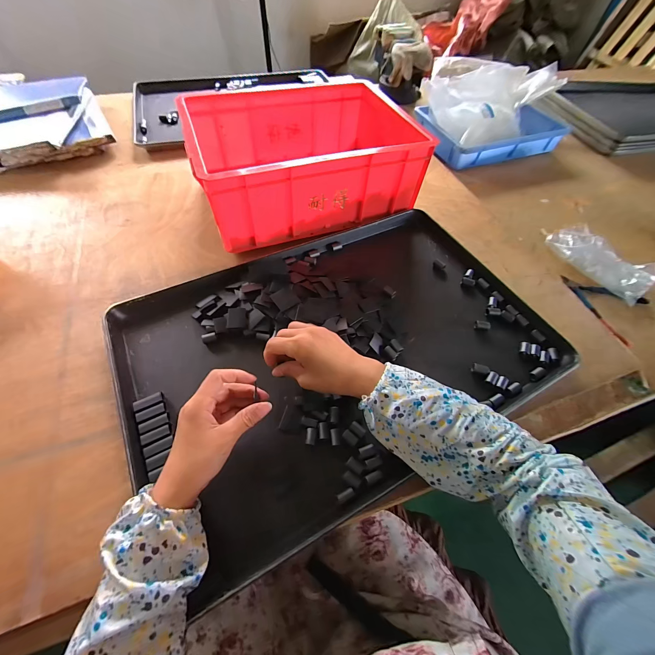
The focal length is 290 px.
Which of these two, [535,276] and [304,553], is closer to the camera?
[304,553]

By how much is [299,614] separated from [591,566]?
433mm

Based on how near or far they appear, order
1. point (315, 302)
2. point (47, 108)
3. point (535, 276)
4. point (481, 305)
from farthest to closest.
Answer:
point (47, 108)
point (535, 276)
point (481, 305)
point (315, 302)

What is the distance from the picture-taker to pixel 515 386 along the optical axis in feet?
1.360

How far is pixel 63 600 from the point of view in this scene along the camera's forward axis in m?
0.283

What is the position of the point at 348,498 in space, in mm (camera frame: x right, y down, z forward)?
(23, 192, 329)

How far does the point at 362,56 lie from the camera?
2019 mm

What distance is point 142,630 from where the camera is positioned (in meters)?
0.232

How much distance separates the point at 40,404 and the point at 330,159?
0.528 metres

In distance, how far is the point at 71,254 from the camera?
20.65 inches

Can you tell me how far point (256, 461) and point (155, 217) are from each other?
0.520 meters

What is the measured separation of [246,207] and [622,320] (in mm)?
725

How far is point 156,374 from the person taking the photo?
409mm

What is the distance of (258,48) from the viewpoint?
6.334 ft

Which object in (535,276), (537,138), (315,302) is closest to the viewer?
(315,302)

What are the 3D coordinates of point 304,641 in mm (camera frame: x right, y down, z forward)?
(-32, 445, 416)

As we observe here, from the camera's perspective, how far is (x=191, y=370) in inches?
16.38

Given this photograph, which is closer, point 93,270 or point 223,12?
point 93,270

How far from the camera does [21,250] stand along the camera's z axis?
51.8 centimetres

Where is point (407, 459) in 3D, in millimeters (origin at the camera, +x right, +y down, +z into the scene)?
(91, 152, 337)

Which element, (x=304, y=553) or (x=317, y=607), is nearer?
(x=317, y=607)

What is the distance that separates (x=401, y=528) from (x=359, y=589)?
10.6 cm

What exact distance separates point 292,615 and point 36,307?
622 mm
